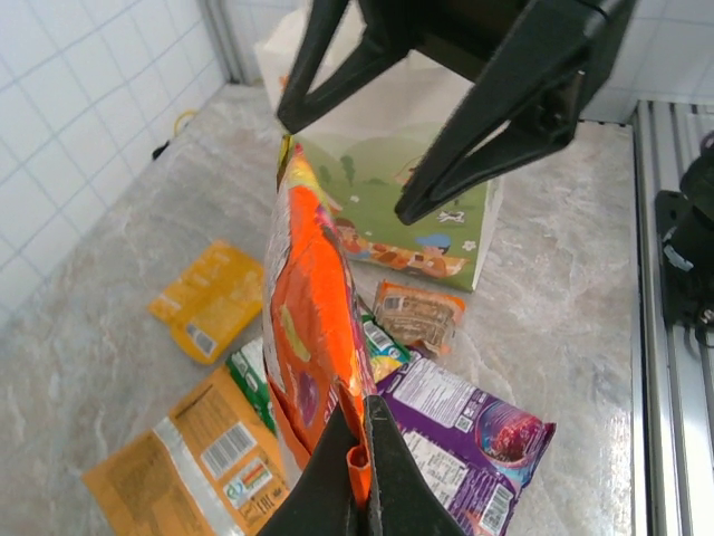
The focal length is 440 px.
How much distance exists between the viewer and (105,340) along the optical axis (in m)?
0.510

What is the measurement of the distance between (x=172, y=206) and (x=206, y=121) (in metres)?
0.212

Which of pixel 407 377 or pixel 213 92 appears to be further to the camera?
pixel 213 92

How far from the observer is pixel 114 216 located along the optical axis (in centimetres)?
64.3

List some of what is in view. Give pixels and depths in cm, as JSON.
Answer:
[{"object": "orange snack packet", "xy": [314, 324], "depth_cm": 9.3}, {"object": "yellow packet", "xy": [212, 303], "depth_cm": 49.6}]

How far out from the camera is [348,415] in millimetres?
80

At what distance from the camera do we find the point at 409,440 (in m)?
0.381

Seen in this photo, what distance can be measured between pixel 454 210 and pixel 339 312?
1.083 ft

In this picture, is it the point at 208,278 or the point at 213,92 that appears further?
the point at 213,92

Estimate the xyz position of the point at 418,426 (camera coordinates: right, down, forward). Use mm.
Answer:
(56, 138, 388)

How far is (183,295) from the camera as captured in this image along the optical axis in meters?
0.508

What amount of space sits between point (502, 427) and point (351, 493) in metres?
0.360

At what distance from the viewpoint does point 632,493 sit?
36.4 centimetres

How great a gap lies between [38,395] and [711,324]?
71.4 cm

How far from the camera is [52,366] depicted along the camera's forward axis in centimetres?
49.5

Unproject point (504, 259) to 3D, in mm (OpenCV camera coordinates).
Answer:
(179, -13, 523)

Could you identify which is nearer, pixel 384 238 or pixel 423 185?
pixel 423 185

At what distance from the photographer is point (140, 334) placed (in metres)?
0.511
